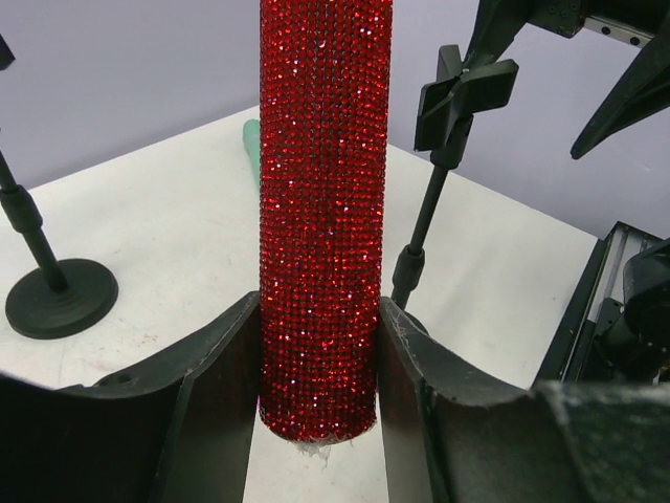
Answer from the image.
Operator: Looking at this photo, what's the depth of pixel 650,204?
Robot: 0.652 meters
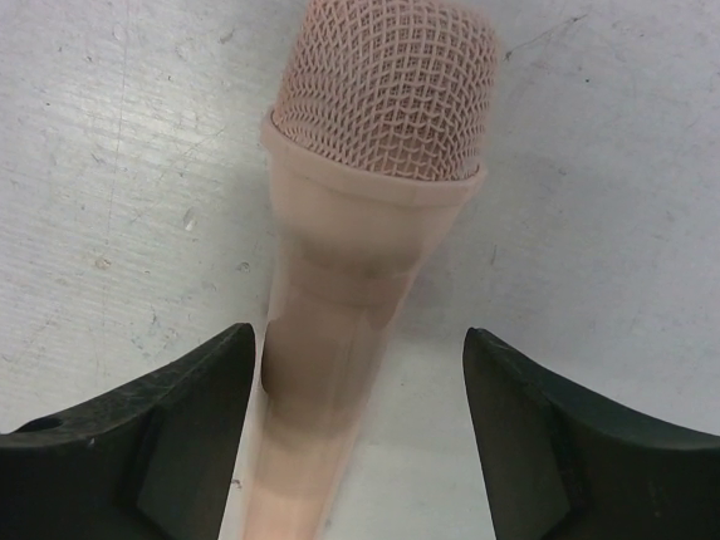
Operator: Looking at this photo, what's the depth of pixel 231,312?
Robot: 0.161 meters
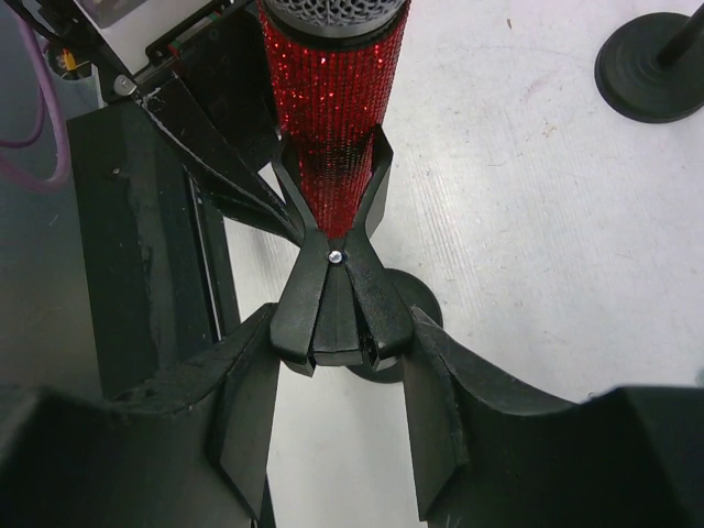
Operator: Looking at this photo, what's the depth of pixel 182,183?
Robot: 0.486 meters
